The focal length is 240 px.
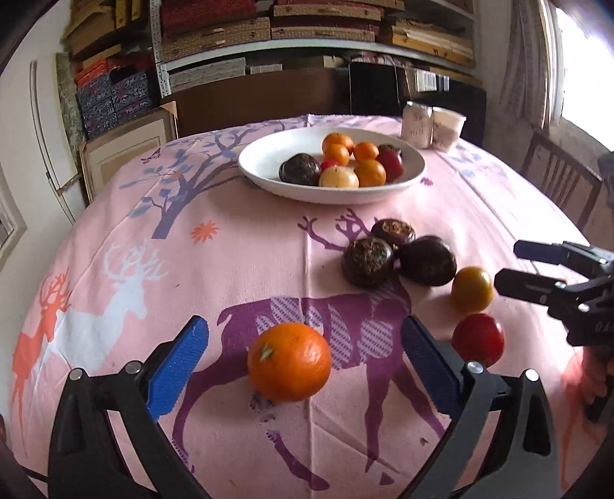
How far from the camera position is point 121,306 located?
0.530ft

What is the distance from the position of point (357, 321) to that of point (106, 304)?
22.2cm

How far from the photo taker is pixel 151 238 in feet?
0.749

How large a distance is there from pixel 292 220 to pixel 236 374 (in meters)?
0.154

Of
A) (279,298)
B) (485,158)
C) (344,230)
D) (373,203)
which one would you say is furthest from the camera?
(485,158)

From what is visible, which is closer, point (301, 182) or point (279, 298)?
point (279, 298)

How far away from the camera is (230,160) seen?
36.5cm

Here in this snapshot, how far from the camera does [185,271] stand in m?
0.193

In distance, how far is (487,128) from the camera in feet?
3.380

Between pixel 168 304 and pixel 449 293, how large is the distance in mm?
230

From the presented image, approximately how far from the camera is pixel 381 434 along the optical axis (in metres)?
0.098

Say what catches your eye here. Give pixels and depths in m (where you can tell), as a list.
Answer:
- wooden chair (560, 180)
- white oval bowl (269, 154): 0.338 m
- orange (289, 361): 0.101 m
- red fruit (478, 339): 0.104 m
- yellow-orange fruit (472, 290): 0.133 m

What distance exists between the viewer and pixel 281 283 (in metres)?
0.181

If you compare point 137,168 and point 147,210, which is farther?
point 137,168

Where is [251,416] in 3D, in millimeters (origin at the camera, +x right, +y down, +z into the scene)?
(-30, 95, 110)

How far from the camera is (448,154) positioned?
375 millimetres

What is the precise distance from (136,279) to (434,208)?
333 mm

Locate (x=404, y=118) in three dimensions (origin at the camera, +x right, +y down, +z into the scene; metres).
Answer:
(0.198, -0.264, 0.380)
